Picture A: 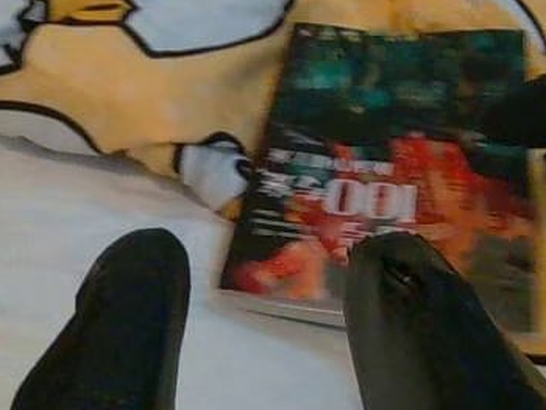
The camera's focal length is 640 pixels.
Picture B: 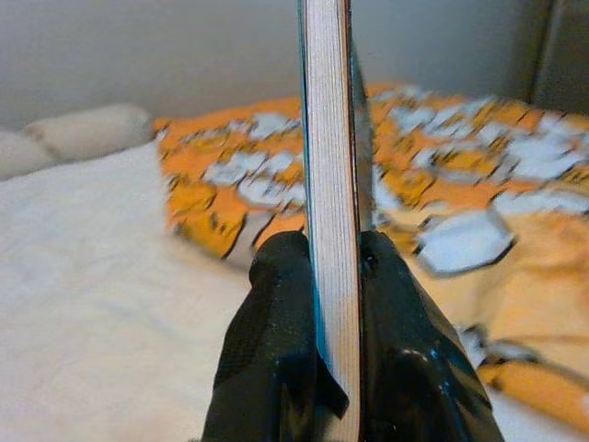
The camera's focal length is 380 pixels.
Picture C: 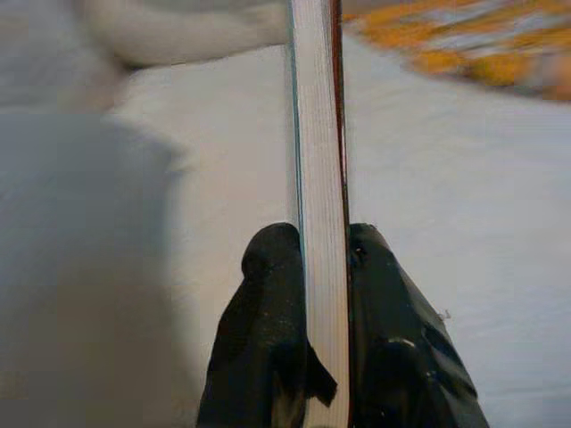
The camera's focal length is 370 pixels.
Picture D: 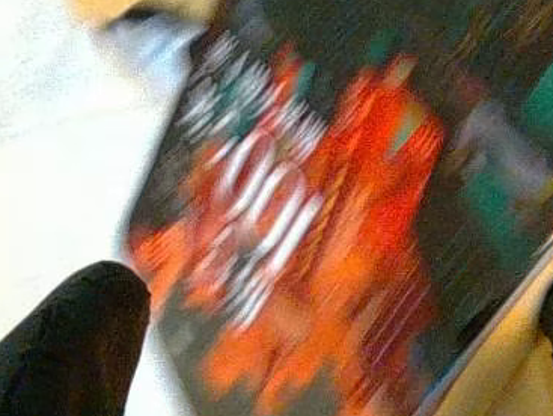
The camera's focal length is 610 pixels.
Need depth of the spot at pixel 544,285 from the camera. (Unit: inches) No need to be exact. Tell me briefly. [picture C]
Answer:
Around 14 in.
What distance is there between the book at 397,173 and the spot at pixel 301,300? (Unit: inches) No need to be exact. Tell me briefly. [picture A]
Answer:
Estimated: 3 in.
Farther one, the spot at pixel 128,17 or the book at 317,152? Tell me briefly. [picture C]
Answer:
The spot at pixel 128,17, I'd say.
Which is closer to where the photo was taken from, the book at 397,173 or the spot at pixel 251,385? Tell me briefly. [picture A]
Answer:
The spot at pixel 251,385.
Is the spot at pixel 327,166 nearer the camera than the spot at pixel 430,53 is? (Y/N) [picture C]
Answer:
Y
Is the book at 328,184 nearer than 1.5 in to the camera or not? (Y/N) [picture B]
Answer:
N
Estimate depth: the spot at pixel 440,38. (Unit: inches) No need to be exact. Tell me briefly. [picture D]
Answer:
Looks like 4 in.
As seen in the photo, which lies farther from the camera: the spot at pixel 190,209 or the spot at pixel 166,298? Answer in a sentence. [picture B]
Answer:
I think the spot at pixel 190,209.
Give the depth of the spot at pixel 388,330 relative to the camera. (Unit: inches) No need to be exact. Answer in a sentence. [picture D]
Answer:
I'd estimate 5 in.
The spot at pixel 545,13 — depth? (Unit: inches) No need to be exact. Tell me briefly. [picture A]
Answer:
Estimated at 20 in.
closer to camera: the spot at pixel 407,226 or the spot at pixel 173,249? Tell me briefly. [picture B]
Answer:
The spot at pixel 407,226, it seems.
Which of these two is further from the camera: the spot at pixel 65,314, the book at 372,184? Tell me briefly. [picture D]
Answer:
The book at 372,184.
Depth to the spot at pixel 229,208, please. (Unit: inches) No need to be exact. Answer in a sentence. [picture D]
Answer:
I'd say 7 in.
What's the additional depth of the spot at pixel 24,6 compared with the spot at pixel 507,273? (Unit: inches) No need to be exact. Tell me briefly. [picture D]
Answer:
About 9 in further away.
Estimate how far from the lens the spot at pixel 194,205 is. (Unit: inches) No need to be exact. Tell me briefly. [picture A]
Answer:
14 in or so.
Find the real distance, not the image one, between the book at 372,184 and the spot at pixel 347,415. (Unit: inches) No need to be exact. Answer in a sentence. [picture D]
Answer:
I'd say 2 in.
